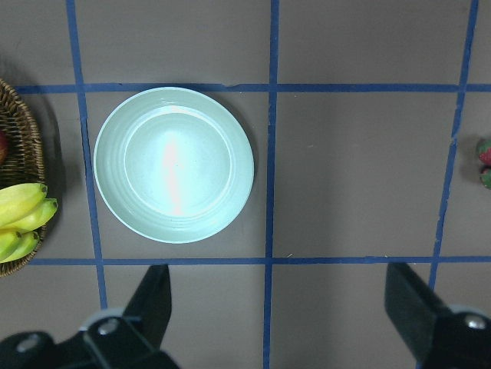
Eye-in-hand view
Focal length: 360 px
### Does the plate at pixel (174, 161) lie left or right of the jaws?
Relative to my fingers, the plate at pixel (174, 161) is on my left.

### From the fingertips, how far forward (along the gripper axis) is the plate at pixel (174, 161)? Report lengths in inches. No need to be exact.
Along the gripper's pointing direction, the plate at pixel (174, 161) lies ahead of the fingertips by 12 inches.

